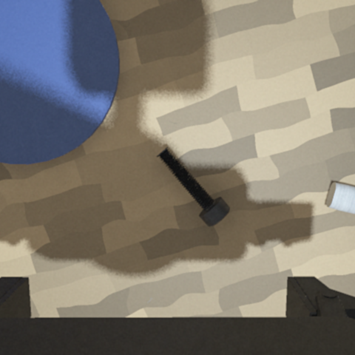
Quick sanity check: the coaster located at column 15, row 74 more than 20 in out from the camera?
No
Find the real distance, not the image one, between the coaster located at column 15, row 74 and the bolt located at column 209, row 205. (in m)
About 0.118 m
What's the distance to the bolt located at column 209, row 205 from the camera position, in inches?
About 7.4 in
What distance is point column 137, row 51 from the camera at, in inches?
About 7.5 in
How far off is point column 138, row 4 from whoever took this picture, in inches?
About 7.3 in
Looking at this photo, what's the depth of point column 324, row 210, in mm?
About 197 mm
